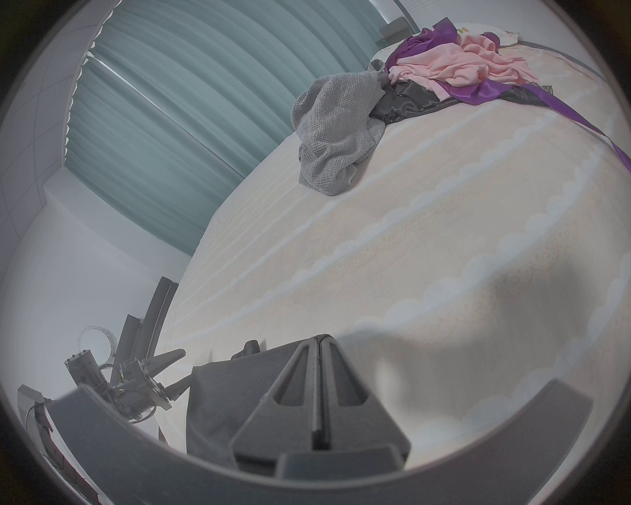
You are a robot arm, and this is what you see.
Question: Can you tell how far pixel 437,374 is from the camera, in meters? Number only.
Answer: 0.070

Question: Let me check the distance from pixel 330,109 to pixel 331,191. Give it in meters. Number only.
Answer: 0.116

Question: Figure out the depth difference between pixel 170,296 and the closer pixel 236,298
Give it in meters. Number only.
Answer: 1.495

